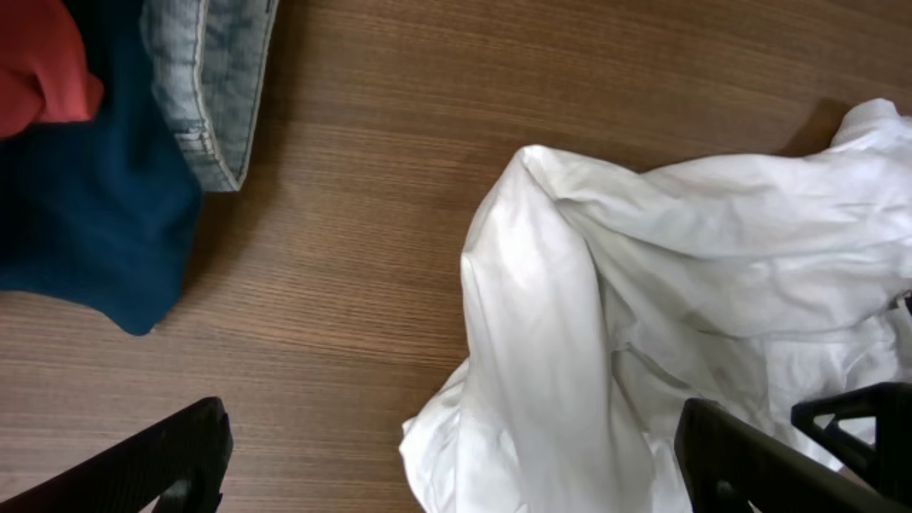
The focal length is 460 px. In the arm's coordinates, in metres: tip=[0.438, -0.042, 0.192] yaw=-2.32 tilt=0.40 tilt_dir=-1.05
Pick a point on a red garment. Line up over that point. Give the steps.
Red garment: pixel (52, 91)
Where the gripper would land: (414, 286)
Offset right in the picture ≈ -0.138 m
Offset up in the picture ≈ 0.087 m
Picture right, in the arm's axes = (cos(yaw), sin(yaw)) = (cos(-2.32), sin(-2.32)) = (-0.681, -0.732)
Picture up, in the arm's axes = (-sin(yaw), cos(yaw)) = (0.732, -0.681)
Move = offset right × picture right + offset up × picture up = -0.138 × (-0.681, -0.732) + 0.087 × (0.732, -0.681) = (0.158, 0.042) m
Goal = tip + move = (0.438, -0.042) + (0.158, 0.042) = (0.596, 0.000) m
Distance to move = √(0.158² + 0.042²) = 0.163 m
Lined up before the move (within 0.02 m)? 0.163 ≥ 0.02, so no
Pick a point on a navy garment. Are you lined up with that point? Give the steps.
Navy garment: pixel (100, 185)
Where the gripper would land: (414, 286)
Offset right in the picture ≈ -0.137 m
Offset up in the picture ≈ 0.055 m
Picture right, in the arm's axes = (cos(yaw), sin(yaw)) = (cos(-2.32), sin(-2.32)) = (-0.681, -0.732)
Picture up, in the arm's axes = (-sin(yaw), cos(yaw)) = (0.732, -0.681)
Move = offset right × picture right + offset up × picture up = -0.137 × (-0.681, -0.732) + 0.055 × (0.732, -0.681) = (0.134, 0.063) m
Goal = tip + move = (0.438, -0.042) + (0.134, 0.063) = (0.572, 0.021) m
Distance to move = √(0.134² + 0.063²) = 0.148 m
Lined up (within 0.02 m)? 0.148 ≥ 0.02, so no
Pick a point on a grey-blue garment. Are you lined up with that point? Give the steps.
Grey-blue garment: pixel (197, 40)
Where the gripper would land: (414, 286)
Offset right in the picture ≈ -0.098 m
Offset up in the picture ≈ 0.119 m
Picture right, in the arm's axes = (cos(yaw), sin(yaw)) = (cos(-2.32), sin(-2.32)) = (-0.681, -0.732)
Picture up, in the arm's axes = (-sin(yaw), cos(yaw)) = (0.732, -0.681)
Move = offset right × picture right + offset up × picture up = -0.098 × (-0.681, -0.732) + 0.119 × (0.732, -0.681) = (0.154, -0.009) m
Goal = tip + move = (0.438, -0.042) + (0.154, -0.009) = (0.592, -0.051) m
Distance to move = √(0.154² + (-0.009)²) = 0.154 m
Lined up (within 0.02 m)? 0.154 ≥ 0.02, so no
